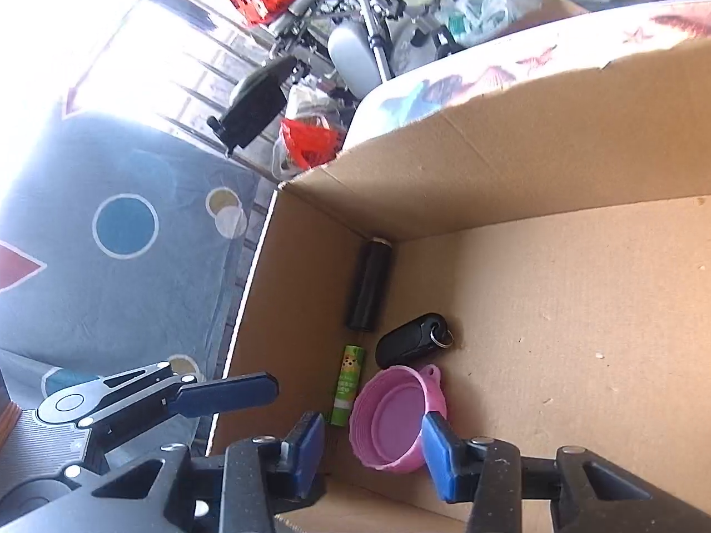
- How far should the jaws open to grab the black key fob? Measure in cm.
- 3.0 centimetres.
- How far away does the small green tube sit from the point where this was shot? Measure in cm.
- 33.9 centimetres.
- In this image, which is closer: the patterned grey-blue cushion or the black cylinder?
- The black cylinder.
